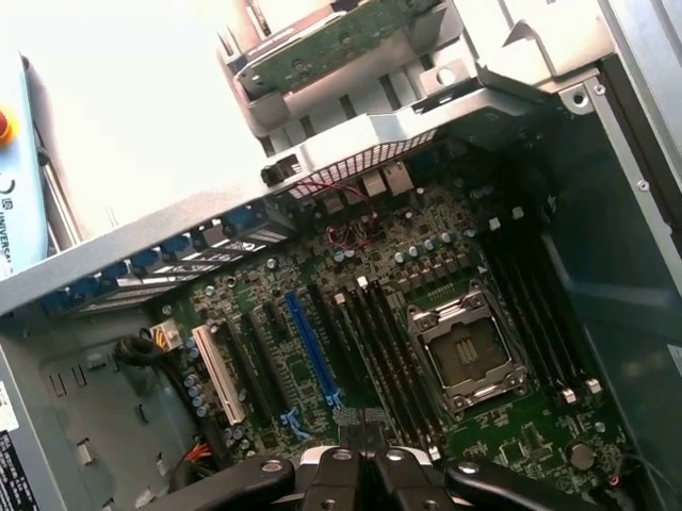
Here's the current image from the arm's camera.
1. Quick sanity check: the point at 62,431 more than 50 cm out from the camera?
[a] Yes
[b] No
b
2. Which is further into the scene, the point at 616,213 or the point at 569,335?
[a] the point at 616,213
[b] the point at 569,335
b
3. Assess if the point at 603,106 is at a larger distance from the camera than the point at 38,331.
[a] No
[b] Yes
a
